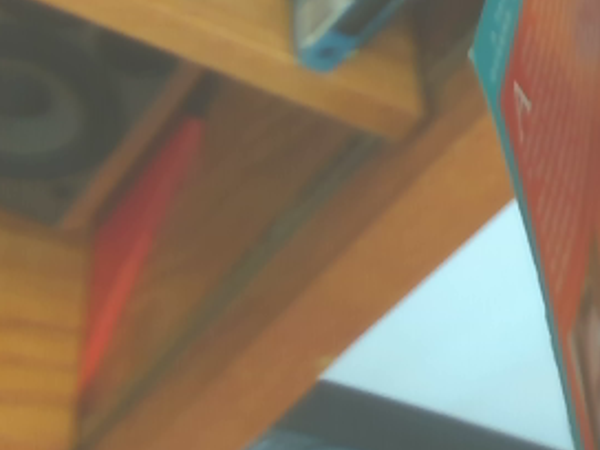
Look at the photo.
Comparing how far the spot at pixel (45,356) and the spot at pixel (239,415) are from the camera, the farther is the spot at pixel (45,356).
